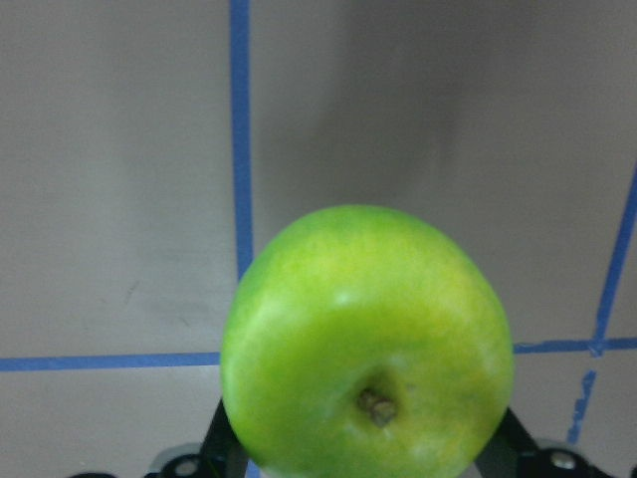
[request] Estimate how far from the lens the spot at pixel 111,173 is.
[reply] 0.25 metres
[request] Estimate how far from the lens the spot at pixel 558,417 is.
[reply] 0.33 metres
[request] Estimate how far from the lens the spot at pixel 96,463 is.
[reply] 0.31 metres
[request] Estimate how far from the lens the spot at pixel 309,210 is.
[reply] 0.26 metres
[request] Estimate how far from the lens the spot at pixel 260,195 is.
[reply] 0.26 metres
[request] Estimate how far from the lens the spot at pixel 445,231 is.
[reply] 0.27 metres
